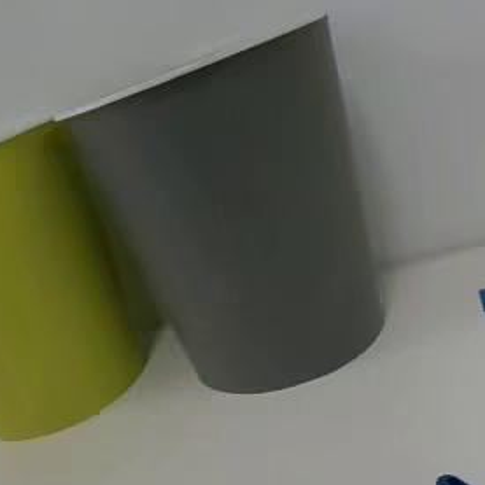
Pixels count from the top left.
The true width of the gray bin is 157 mm.
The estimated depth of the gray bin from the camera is 433 mm.
